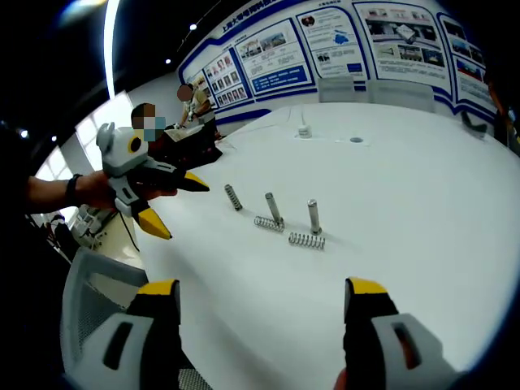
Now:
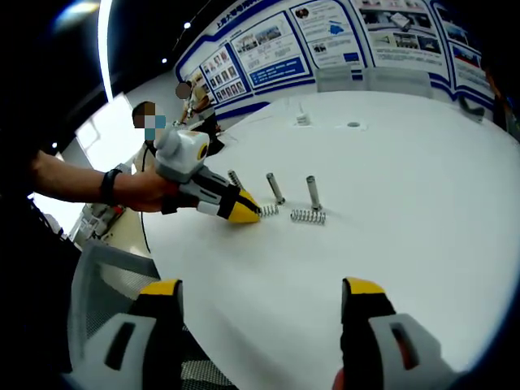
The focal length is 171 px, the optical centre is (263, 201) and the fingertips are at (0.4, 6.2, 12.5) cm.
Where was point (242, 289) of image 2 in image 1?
[241, 298]
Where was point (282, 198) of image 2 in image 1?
[280, 218]
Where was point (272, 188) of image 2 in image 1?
[270, 209]
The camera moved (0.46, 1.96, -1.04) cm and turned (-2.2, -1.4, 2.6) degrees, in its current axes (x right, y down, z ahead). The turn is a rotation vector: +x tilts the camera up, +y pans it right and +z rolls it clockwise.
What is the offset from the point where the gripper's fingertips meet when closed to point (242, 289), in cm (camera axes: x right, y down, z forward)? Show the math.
In image 1: (241, 298)
Lens distortion: too large to triangulate
Depth by eye ~ 19.8 cm
Right of the camera ~ -2.6 cm
Down from the camera ~ 11.4 cm
Offset = (right, down, depth) - fingertips = (-2.6, 11.4, 19.8) - (0.4, 6.2, 12.5) = (-3.0, 5.2, 7.3) cm
Would the fingertips close on that exact spot? no
